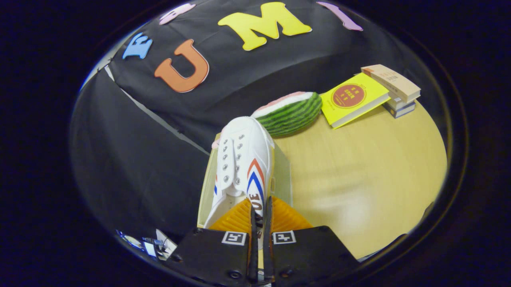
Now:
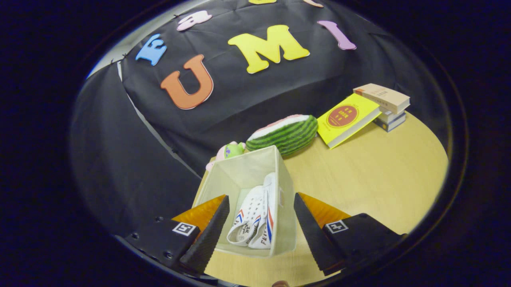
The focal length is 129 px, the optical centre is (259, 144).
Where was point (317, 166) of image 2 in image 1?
[319, 147]
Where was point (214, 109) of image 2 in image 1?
[214, 89]
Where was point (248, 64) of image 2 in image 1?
[243, 42]
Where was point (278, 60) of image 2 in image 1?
[276, 36]
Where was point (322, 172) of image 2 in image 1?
[323, 154]
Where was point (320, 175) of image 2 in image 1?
[320, 157]
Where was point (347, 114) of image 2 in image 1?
[354, 95]
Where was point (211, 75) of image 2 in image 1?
[205, 56]
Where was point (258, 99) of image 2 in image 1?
[258, 75]
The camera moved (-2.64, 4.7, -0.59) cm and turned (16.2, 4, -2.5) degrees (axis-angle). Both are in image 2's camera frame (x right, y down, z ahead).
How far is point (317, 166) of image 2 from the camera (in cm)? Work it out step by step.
Match in image 1: (319, 147)
Lens distortion: too large to triangulate
Depth ~ 38.7 cm
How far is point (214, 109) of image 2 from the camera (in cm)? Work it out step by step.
Match in image 1: (214, 89)
Lens distortion: too large to triangulate
Depth ~ 65.0 cm
